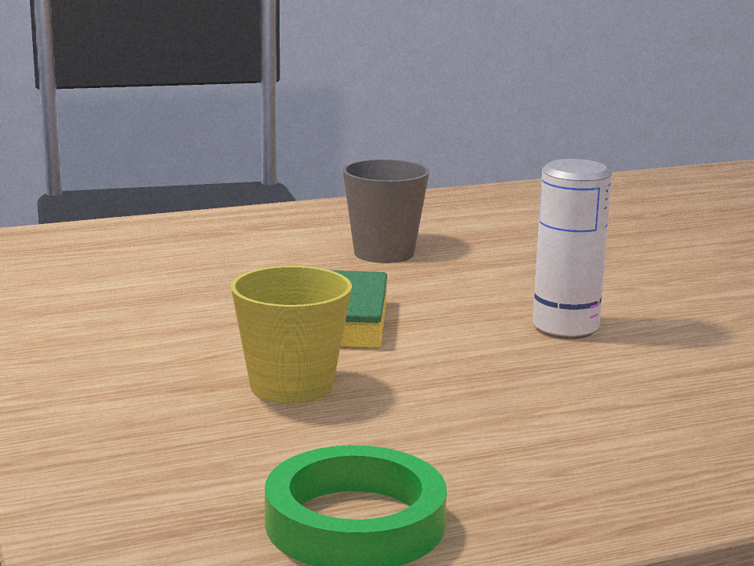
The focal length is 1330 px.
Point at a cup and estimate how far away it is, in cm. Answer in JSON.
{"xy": [291, 334], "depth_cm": 89.8}
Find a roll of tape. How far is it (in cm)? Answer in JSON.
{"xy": [355, 535], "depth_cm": 71.6}
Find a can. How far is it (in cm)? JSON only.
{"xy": [571, 248], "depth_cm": 101.9}
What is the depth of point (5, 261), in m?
1.198
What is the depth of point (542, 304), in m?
1.046
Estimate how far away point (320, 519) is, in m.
0.727
